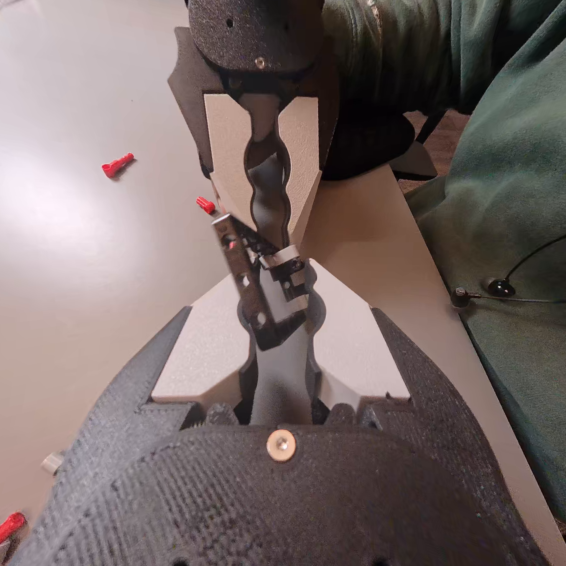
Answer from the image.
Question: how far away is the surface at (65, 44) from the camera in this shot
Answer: 0.284 m

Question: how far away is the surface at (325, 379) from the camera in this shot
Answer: 0.069 m

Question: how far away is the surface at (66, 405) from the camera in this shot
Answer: 0.135 m

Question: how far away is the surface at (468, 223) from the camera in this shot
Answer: 0.210 m

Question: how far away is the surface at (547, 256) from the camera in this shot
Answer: 0.152 m

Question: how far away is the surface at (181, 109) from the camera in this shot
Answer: 0.132 m

